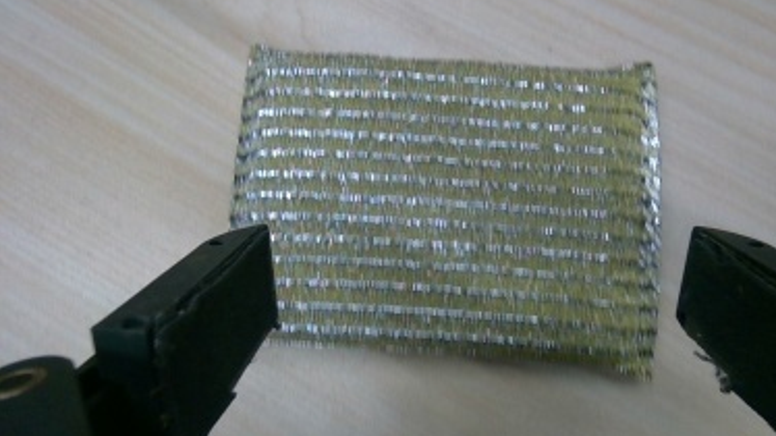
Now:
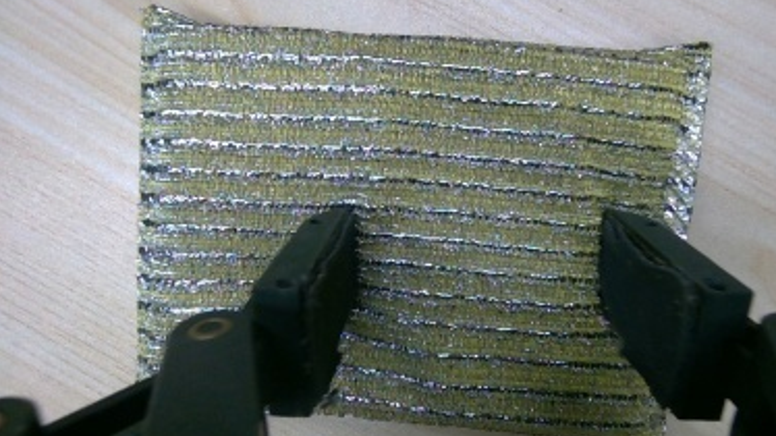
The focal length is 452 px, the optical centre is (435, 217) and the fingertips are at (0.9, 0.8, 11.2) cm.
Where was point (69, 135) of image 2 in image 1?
[170, 135]
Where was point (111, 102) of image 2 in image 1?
[204, 111]
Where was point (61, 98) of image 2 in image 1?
[167, 108]
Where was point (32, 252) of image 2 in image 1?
[130, 226]
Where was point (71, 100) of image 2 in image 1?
[174, 109]
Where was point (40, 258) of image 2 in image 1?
[137, 231]
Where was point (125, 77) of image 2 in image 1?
[219, 94]
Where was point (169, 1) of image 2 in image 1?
[258, 40]
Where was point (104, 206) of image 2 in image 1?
[192, 189]
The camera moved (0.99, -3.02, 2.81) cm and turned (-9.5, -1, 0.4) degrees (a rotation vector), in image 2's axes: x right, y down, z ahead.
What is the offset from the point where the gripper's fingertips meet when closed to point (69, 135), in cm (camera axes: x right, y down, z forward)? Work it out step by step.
In image 1: (170, 135)
Lens distortion: small
With the camera's turn undone = (170, 135) rotated by (9.5, 1, -0.4) degrees = (168, 58)
Disparity in x = 168 − 69 = 99 px
Pixels from centre = 168 − 435 = -267 px
Depth = (focal length × move right − pixels from centre × move ahead) ÷ disparity = (452 × 0.99 − (-267) × 2.81) ÷ 99 = (447.48 − (-750.27)) ÷ 99 = 1197.75 ÷ 99 = 12.1 cm
Right of the camera = (x − centre x) × depth ÷ focal length = (69 − 435) × 12.1 ÷ 452 = -9.8 cm
Down from the camera = (y − centre y) × depth ÷ focal length = (135 − 217) × 12.1 ÷ 452 = -2.2 cm
Offset = (right, down, depth) − fingertips = (-9.8, -2.2, 12.1) − (0.9, 0.8, 11.2) = (-10.7, -3.0, 0.9) cm
Between the fingers? no
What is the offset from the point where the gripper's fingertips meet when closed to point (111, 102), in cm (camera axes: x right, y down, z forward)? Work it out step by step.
In image 1: (204, 111)
Lens distortion: small
With the camera's turn undone = (204, 111) rotated by (9.5, 1, -0.4) degrees = (201, 31)
Disparity in x = 201 − 111 = 90 px
Pixels from centre = 201 − 435 = -234 px
Depth = (focal length × move right − pixels from centre × move ahead) ÷ disparity = (452 × 0.99 − (-234) × 2.81) ÷ 90 = (447.48 − (-657.54)) ÷ 90 = 1105.02 ÷ 90 = 12.3 cm
Right of the camera ≈ -9.0 cm
Down from the camera ≈ -3.1 cm
Offset = (right, down, depth) − fingertips = (-9.0, -3.1, 12.3) − (0.9, 0.8, 11.2) = (-9.9, -3.9, 1.1) cm
Between the fingers? no
